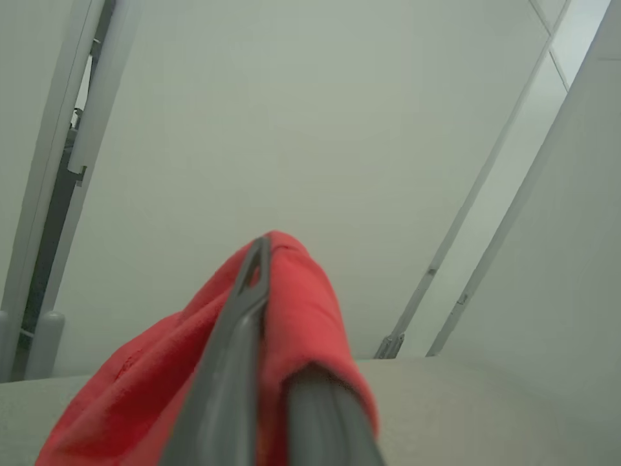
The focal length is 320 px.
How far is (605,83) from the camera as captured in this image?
874mm

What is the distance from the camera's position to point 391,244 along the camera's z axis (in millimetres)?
1050

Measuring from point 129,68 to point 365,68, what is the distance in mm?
469

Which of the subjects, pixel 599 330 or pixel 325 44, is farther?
pixel 599 330

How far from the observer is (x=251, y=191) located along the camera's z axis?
0.650 metres

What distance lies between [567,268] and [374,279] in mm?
503

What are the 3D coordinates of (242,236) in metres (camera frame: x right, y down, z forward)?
(-0.149, 0.008, 0.679)

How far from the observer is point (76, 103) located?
412 millimetres

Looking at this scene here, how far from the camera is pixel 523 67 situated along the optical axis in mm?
1059

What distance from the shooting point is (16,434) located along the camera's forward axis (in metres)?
0.213

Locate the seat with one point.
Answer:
(477,408)

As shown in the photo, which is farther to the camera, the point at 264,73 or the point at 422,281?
the point at 422,281

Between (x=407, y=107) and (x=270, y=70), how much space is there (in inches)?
15.96

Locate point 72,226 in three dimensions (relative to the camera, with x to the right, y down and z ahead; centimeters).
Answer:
(-38.5, -1.1, 47.0)

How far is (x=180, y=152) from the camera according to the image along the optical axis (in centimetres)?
52.8

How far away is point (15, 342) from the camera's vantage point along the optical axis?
48.3 centimetres

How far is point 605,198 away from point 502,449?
71.9 centimetres

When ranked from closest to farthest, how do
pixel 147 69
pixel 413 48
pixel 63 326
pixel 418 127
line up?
pixel 147 69 → pixel 63 326 → pixel 413 48 → pixel 418 127
